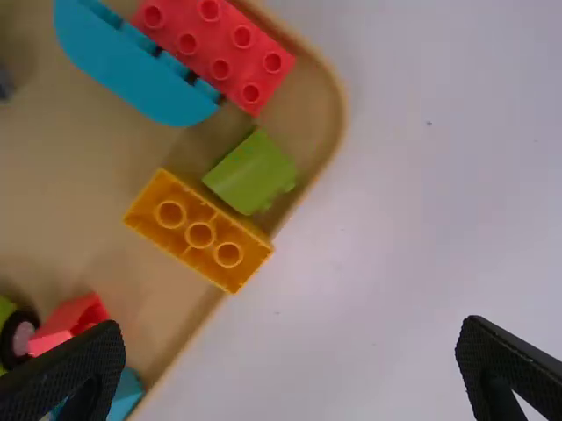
**Question:** From the camera, how far is pixel 325,46 (cm)? No need to be exact.
**Answer:** 16 centimeters

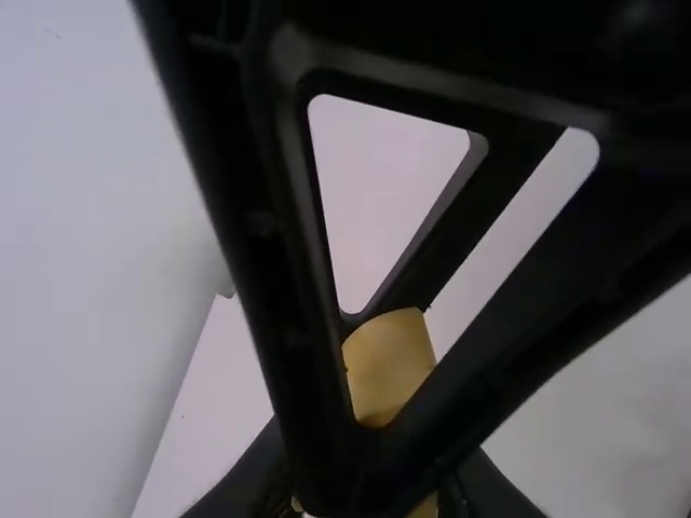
**Question:** From the camera, how far is the yellow block at 388,367 (cm)? No need to be exact.
**Answer:** 8 centimeters

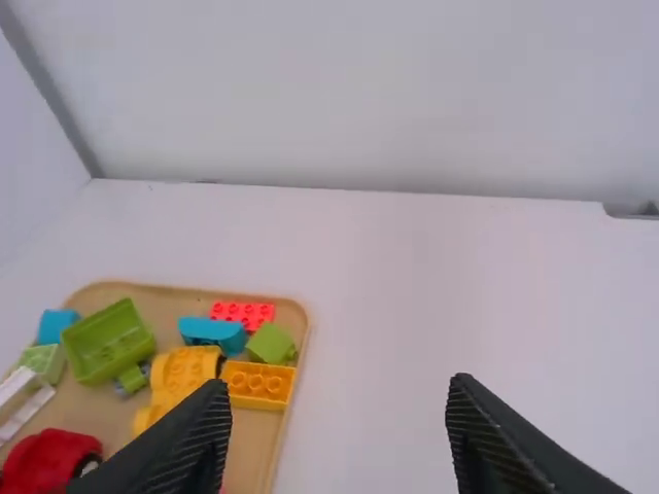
**Question:** From the camera, how far is the orange brick at 257,383 (cm)? No need to be exact.
**Answer:** 34 centimeters

